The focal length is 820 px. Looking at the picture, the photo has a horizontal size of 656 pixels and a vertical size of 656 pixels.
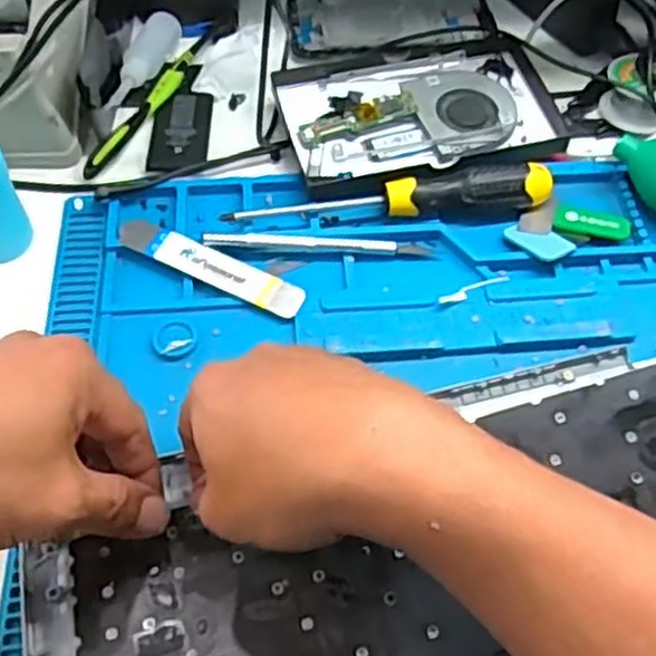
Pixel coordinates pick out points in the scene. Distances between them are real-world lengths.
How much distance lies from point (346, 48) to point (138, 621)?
405 mm

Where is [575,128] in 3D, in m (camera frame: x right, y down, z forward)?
(0.171, -0.138, 0.549)

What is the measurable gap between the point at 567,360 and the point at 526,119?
19.1 centimetres

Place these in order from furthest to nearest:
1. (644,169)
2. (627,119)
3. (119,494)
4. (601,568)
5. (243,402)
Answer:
(627,119) → (644,169) → (119,494) → (243,402) → (601,568)

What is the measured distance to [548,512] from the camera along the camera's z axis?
256 millimetres

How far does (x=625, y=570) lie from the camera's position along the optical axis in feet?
0.80

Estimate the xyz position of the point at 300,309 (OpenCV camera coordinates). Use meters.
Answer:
(-0.015, -0.011, 0.457)

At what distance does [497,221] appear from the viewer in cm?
49.9

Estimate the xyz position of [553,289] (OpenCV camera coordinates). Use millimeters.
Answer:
(131, -22, 468)

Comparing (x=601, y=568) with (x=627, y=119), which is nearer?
(x=601, y=568)

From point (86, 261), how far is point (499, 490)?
0.31m

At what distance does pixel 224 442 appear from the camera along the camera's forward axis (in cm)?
30.6

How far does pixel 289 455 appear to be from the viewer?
28.4 cm

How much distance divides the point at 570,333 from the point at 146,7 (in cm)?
37.1

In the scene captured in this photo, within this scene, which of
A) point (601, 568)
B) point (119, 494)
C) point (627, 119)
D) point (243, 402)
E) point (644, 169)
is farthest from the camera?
point (627, 119)

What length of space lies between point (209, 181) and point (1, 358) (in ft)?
0.72

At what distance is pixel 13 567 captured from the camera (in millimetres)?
386

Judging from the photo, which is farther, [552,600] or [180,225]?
[180,225]

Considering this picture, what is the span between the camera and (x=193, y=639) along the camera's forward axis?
36.5 centimetres

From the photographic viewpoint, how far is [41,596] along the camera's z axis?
0.37 m

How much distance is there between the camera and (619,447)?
0.38m

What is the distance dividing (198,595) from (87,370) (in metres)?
0.11
